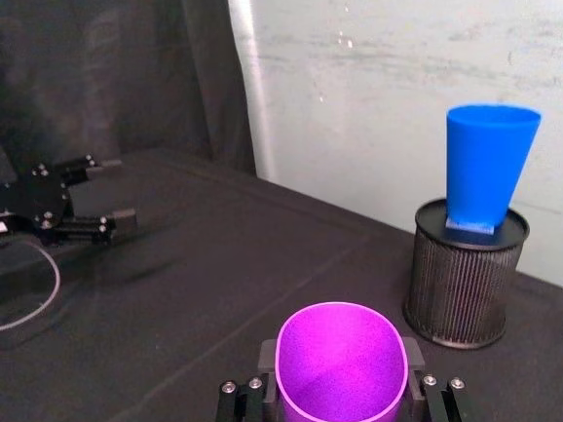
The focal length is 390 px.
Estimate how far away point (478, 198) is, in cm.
28.1
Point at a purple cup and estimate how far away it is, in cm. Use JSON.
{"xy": [341, 357], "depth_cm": 17.3}
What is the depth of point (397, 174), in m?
0.790
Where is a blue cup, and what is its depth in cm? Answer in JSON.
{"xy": [490, 137], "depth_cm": 25.2}
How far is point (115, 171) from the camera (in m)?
0.397
